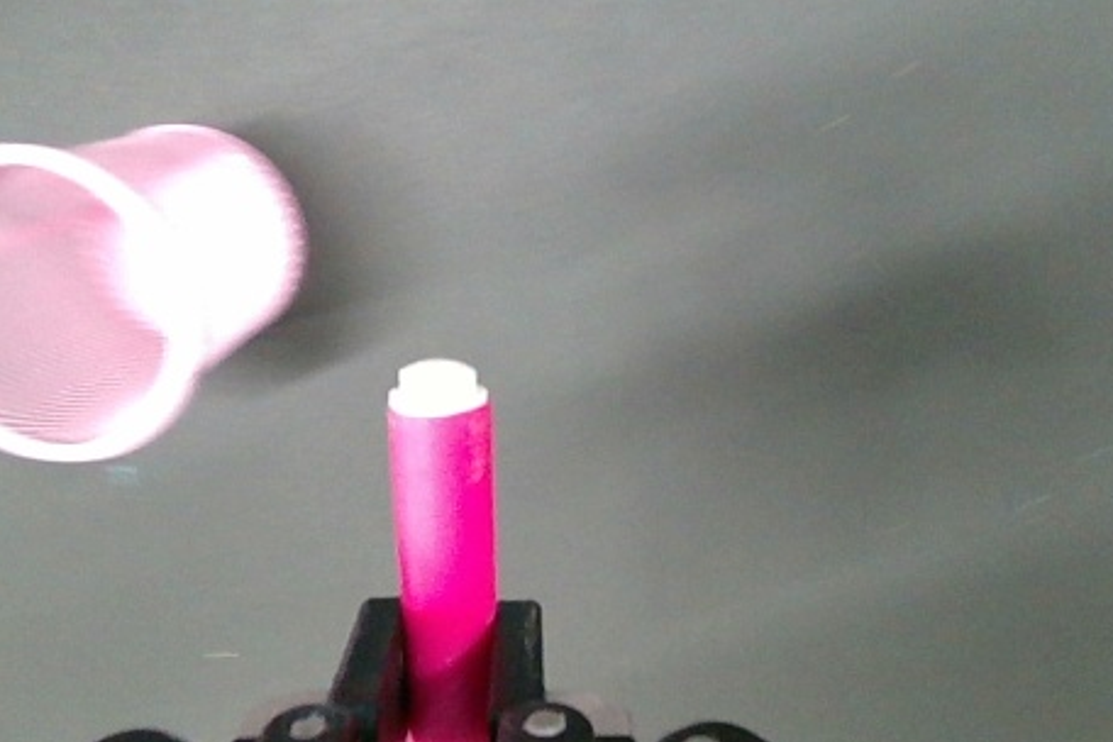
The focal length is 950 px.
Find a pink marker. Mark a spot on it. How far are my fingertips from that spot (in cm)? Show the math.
Where the fingertips would meet: at (453, 697), depth ≈ 16.4 cm
Pink marker: at (445, 523), depth ≈ 13.8 cm
Forward = object depth − fingertip depth = 13.8 − 16.4 = -2.6 cm
Right of the fingertips ≈ 0.1 cm
Down from the fingertips ≈ -3.6 cm
Total distance = √(forward² + right² + down²) = √((-2.6)² + 0.1² + (-3.6)²) = 4.4 cm
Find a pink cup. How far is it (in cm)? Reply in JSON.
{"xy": [64, 291], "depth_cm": 31.8}
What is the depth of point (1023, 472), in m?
0.332
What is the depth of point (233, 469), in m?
0.369
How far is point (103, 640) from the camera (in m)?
0.403
